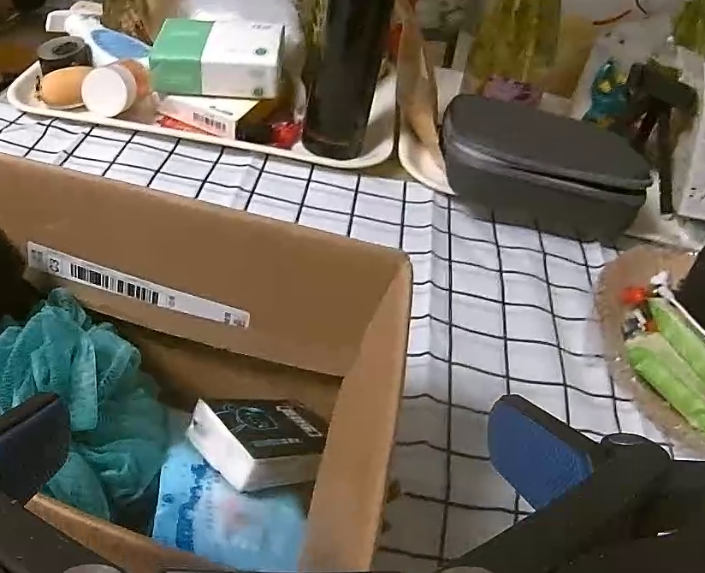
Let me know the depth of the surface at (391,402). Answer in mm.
225
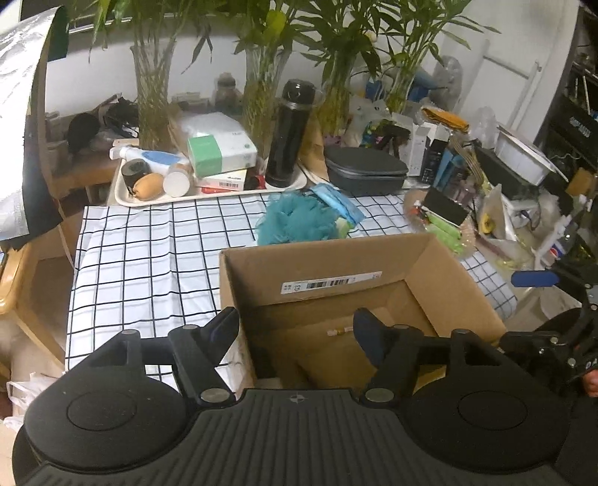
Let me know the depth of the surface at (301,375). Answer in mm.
329
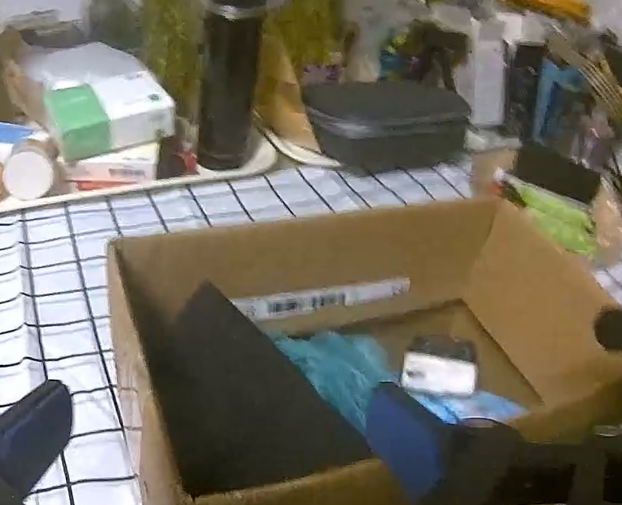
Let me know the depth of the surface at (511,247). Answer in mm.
387
